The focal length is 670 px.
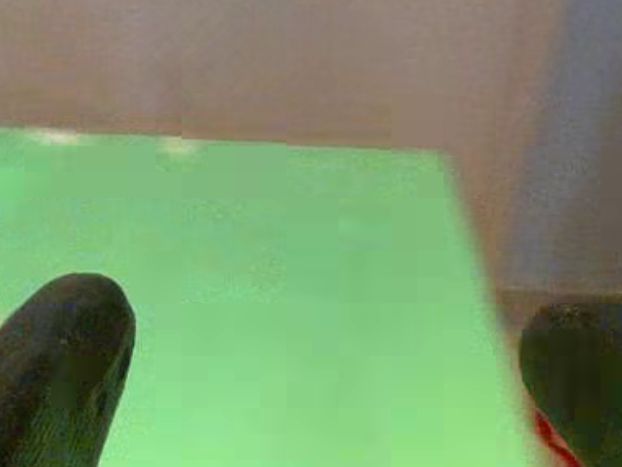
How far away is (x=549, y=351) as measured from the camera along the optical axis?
0.097 meters

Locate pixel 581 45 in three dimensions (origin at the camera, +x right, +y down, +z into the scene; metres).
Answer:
(0.378, -0.262, 0.953)

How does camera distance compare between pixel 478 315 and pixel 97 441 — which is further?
pixel 478 315

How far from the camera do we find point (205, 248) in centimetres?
47.0

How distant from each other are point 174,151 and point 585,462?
57.0 centimetres

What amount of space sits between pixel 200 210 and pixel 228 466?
261mm

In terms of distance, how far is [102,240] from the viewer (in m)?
0.476

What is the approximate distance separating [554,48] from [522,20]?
0.203 feet

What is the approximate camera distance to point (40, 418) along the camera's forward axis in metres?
0.066

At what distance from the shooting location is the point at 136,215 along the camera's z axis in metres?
0.511

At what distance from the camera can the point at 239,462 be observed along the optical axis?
0.299 meters

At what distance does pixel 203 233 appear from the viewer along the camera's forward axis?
0.489m

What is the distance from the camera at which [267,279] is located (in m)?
0.439

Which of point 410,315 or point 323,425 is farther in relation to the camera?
point 410,315

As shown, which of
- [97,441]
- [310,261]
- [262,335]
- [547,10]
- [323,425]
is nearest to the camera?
[97,441]

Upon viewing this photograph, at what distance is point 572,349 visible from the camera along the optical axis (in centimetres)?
9.2

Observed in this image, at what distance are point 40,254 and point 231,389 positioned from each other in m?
0.196

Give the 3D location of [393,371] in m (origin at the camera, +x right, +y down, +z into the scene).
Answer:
(0.045, 0.076, 0.364)

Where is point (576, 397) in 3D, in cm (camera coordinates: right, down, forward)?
(3.7, 2.3, 9.2)

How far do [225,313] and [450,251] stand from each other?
0.175 metres

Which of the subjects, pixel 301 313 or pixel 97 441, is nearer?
pixel 97 441

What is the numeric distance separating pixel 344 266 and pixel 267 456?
18.0 centimetres

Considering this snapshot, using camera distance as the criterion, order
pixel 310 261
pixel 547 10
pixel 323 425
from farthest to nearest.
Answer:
pixel 547 10 → pixel 310 261 → pixel 323 425
